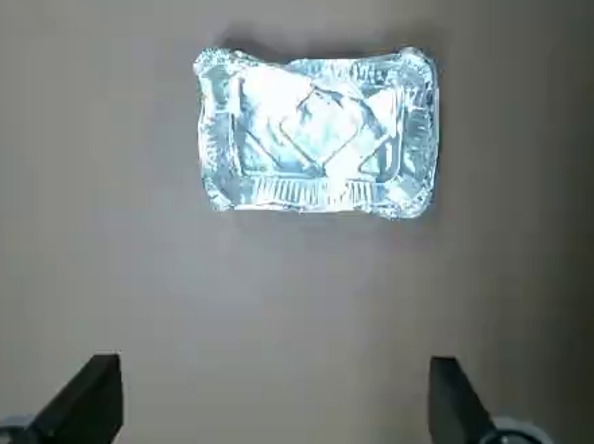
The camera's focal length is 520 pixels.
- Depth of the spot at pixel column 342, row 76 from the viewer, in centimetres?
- About 49 centimetres.
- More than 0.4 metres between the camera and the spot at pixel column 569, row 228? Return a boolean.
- True
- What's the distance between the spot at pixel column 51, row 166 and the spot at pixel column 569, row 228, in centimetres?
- About 55 centimetres.
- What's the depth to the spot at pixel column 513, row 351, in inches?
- About 23 inches.
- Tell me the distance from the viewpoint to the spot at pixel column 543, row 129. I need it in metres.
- About 0.51 metres.
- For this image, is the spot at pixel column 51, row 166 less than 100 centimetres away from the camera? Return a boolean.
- True
